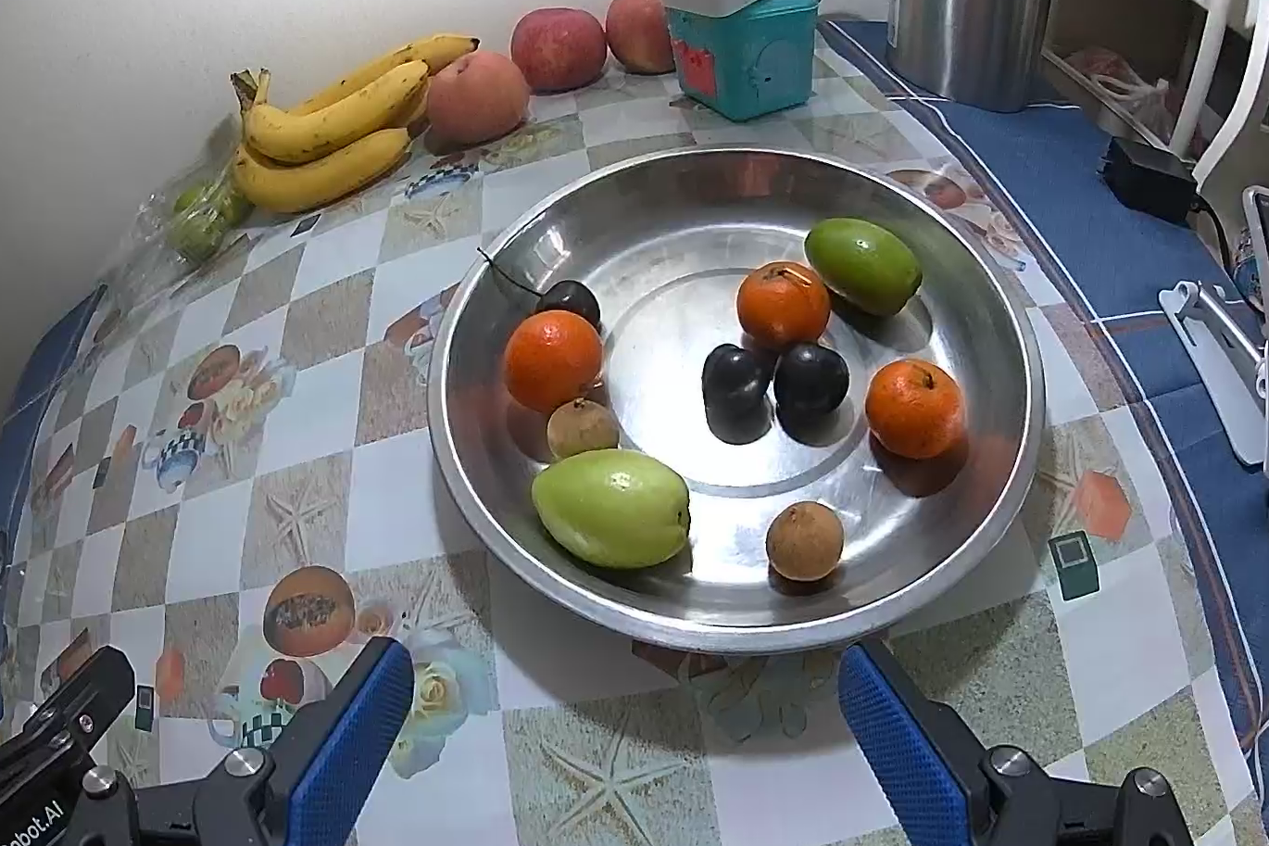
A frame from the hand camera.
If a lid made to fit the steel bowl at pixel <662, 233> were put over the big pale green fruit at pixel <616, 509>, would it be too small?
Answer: no
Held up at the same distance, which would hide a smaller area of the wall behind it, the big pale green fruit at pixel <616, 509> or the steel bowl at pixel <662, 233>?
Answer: the big pale green fruit
